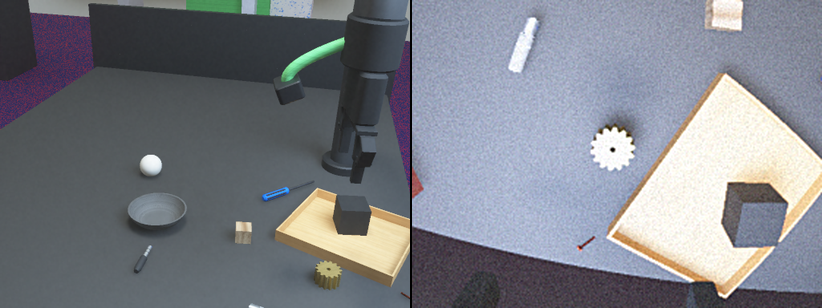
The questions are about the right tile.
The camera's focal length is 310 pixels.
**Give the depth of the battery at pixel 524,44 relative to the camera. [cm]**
I'd say 25.7 centimeters.

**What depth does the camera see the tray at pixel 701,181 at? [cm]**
30.4 centimeters.

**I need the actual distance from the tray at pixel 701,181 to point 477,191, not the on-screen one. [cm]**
I'd say 23.9 centimeters.

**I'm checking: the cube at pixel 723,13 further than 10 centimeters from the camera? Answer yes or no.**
yes

